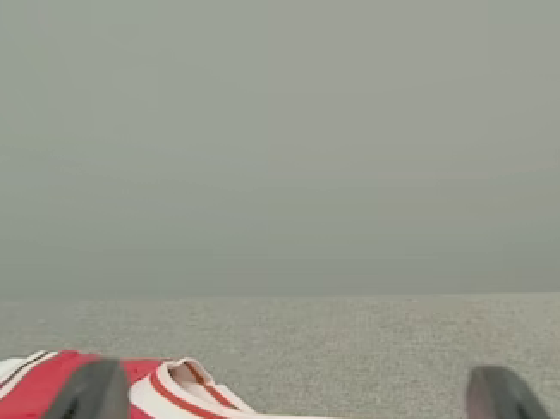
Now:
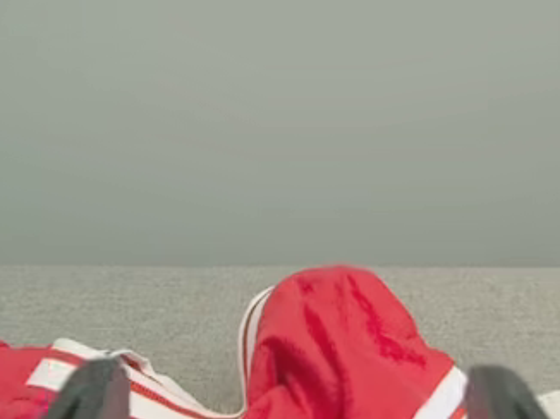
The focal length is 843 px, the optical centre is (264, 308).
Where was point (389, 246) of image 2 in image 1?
[477, 281]
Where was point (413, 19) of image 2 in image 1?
[496, 81]
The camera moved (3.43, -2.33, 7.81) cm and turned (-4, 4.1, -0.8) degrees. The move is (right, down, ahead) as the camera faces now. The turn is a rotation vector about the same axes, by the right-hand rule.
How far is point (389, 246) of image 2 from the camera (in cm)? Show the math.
Match in image 1: (477, 281)
Lens distortion: small
With the camera's turn undone = (477, 281) rotated by (4, -4.1, 0.8) degrees = (415, 225)
Shift in x = 415 - 389 = 26 px
Pixels from centre = 415 - 264 = 151 px
Depth = (focal length * move right - pixels from centre * move ahead) / shift = (843 * 3.43 - 151 * 7.81) / 26 = (2891.49 - 1179.31) / 26 = 1712.18 / 26 = 65.9 cm
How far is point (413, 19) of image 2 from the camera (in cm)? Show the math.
Match in image 1: (496, 81)
Lens distortion: small
With the camera's turn undone = (496, 81) rotated by (4, -4.1, 0.8) degrees = (440, 24)
Shift in x = 440 - 413 = 27 px
Pixels from centre = 440 - 264 = 176 px
Depth = (focal length * move right - pixels from centre * move ahead) / shift = (843 * 3.43 - 176 * 7.81) / 27 = (2891.49 - 1374.56) / 27 = 1516.93 / 27 = 56.2 cm
